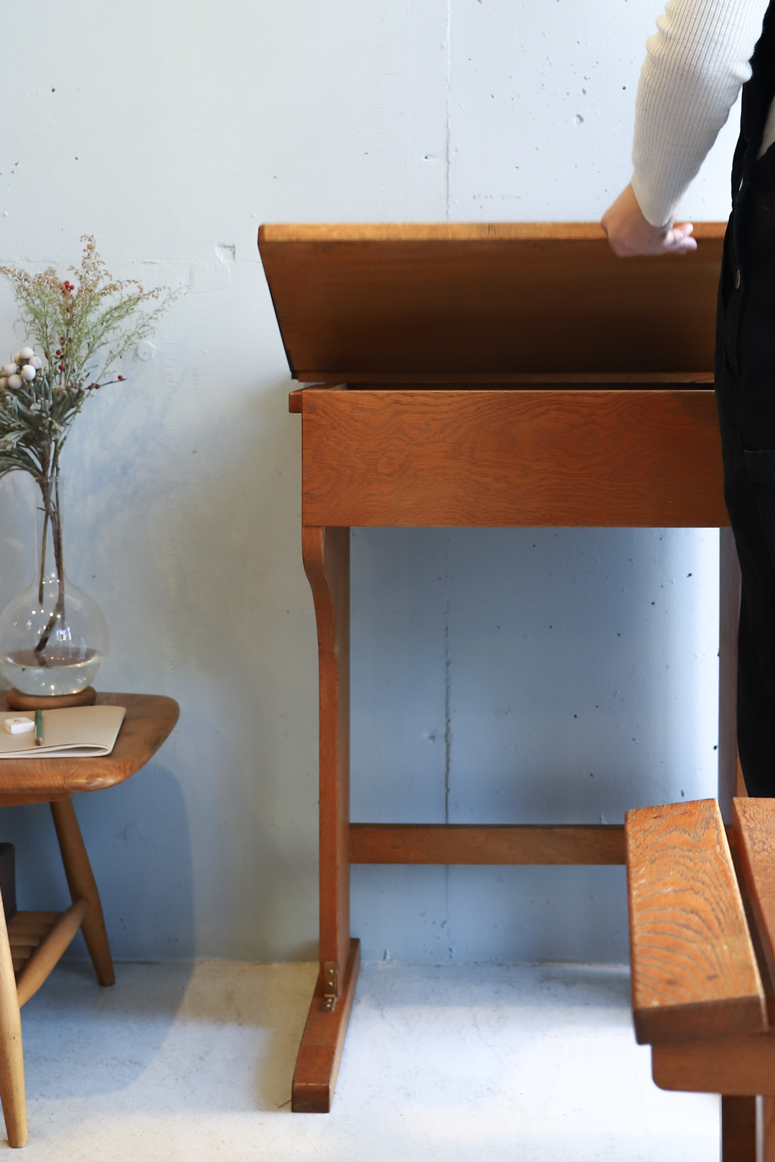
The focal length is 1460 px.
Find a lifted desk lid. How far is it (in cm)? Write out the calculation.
Pixel: (488, 303)
Opposite edges: (272, 295), (715, 313)
Size in pixels = √((715 − 272)² + (313 − 295)²) = 443 px
True size ≈ 46.2 cm
Depth = focal length × true size / size in pixels = 1460 × 46.2 / 443 = 152.3 cm
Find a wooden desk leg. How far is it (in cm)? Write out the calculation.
Pixel: (334, 820)
Opposite edges: (324, 1109), (334, 528)
Size in pixels = √((334 − 324)² + (1109 − 528)²) = 581 px
True size ≈ 63.5 cm
Depth = focal length × true size / size in pixels = 1460 × 63.5 / 581 = 159.6 cm
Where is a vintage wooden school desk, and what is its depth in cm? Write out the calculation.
Pixel: (482, 446)
Opposite edges: (322, 1109), (538, 223)
Size in pixels = √((538 − 322)² + (1109 − 223)²) = 912 px
True size ≈ 91.4 cm
Depth = focal length × true size / size in pixels = 1460 × 91.4 / 912 = 146.3 cm
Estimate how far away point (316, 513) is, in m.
1.432
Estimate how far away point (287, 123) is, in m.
1.734
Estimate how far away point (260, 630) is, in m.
1.805
